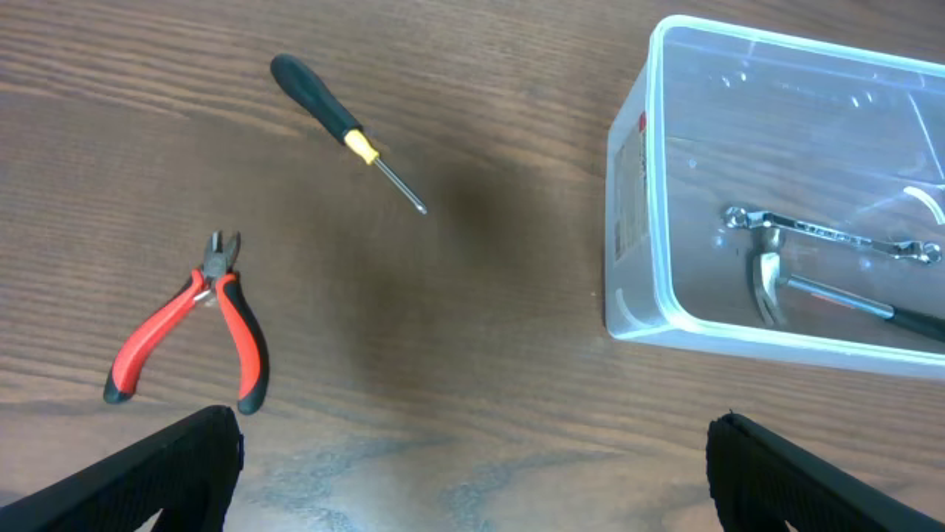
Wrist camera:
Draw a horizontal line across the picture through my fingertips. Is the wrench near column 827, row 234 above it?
yes
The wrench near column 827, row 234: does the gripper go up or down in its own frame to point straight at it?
down
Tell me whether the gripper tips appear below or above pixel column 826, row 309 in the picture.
below
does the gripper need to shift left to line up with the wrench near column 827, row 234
no
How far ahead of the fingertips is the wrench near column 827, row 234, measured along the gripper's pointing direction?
26.3 centimetres
